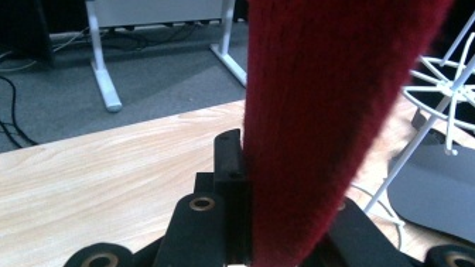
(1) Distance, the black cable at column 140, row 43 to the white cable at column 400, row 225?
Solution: 190 cm.
